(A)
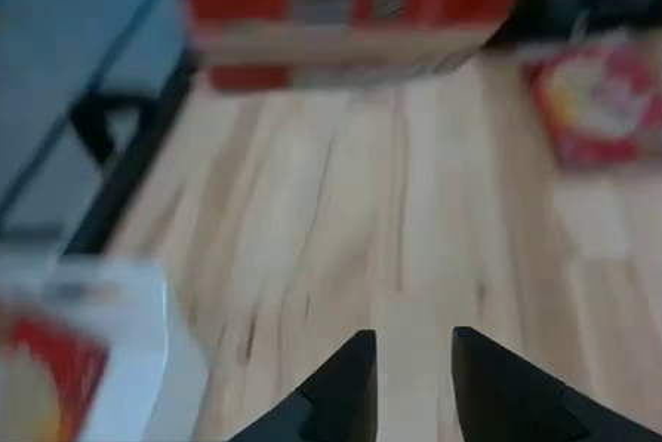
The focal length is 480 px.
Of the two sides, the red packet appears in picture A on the right.
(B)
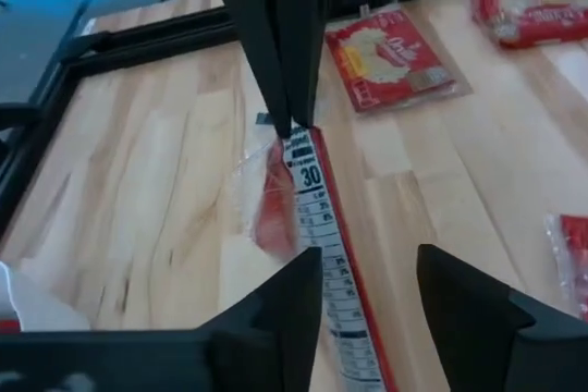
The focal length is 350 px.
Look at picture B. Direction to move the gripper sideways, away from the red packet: left.
